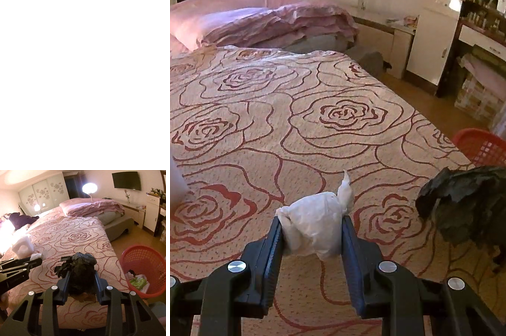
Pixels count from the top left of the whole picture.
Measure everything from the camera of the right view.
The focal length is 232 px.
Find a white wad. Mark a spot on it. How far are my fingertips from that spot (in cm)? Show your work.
Where the fingertips would meet: at (309, 228), depth ≈ 13.1 cm
White wad: at (314, 228), depth ≈ 10.4 cm
Ahead = object depth − fingertip depth = 10.4 − 13.1 = -2.7 cm
Right of the fingertips ≈ 0.2 cm
Down from the fingertips ≈ -0.7 cm
Distance = √(ahead² + right² + down²) = √((-2.7)² + 0.2² + (-0.7)²) = 2.8 cm
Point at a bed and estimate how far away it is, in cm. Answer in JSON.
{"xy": [272, 128], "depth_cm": 22.4}
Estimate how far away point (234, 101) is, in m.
0.254
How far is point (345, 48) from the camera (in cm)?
115.0
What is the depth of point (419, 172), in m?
0.197
